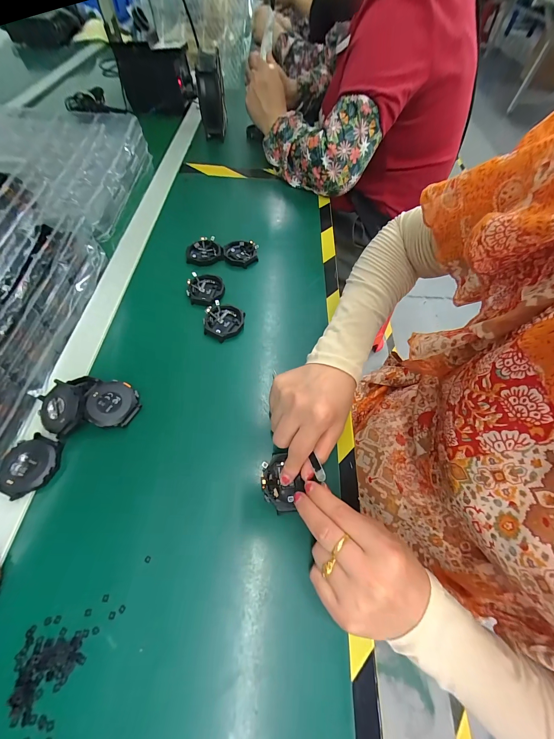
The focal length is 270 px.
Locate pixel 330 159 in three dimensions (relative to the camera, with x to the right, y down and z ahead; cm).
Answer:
(9.0, -35.2, 45.1)

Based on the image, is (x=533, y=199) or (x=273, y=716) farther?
(x=273, y=716)

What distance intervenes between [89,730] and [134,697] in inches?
1.16

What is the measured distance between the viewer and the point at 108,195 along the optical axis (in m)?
0.437

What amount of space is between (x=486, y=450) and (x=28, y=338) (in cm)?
45.3

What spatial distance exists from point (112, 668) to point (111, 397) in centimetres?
21.3

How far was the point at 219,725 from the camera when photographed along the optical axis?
0.182 metres

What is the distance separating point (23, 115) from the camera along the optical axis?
51.3 cm

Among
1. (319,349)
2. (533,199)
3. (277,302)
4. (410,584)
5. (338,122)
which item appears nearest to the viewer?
(533,199)

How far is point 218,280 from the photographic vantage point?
385 mm

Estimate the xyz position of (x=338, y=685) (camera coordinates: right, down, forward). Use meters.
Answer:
(0.045, 0.228, 0.194)

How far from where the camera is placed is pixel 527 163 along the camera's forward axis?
6.50 inches

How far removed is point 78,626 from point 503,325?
0.389m

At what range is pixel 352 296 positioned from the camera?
308 mm

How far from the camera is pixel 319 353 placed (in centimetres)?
28.3

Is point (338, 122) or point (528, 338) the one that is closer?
point (528, 338)

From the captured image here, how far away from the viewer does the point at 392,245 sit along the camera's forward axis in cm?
31.1

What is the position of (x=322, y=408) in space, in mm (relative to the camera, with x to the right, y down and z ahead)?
(39, 34, 232)

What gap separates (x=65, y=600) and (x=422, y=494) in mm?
353

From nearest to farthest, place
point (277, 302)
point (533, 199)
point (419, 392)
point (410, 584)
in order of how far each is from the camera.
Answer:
1. point (533, 199)
2. point (410, 584)
3. point (419, 392)
4. point (277, 302)

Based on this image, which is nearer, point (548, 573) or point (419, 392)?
point (548, 573)

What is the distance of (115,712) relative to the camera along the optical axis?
0.184 metres

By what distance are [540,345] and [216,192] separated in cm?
57.4
